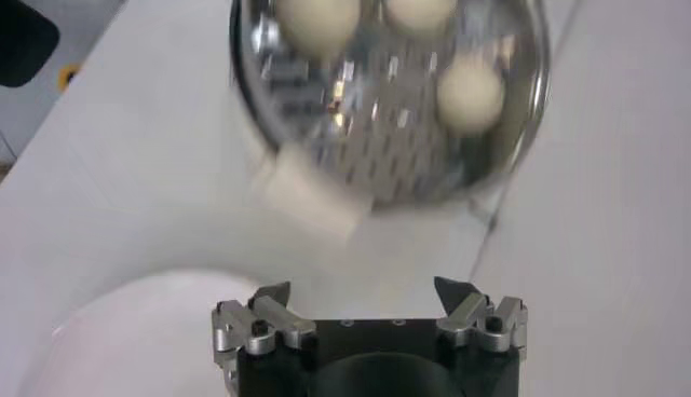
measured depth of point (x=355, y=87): 345 mm
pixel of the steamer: (x=518, y=119)
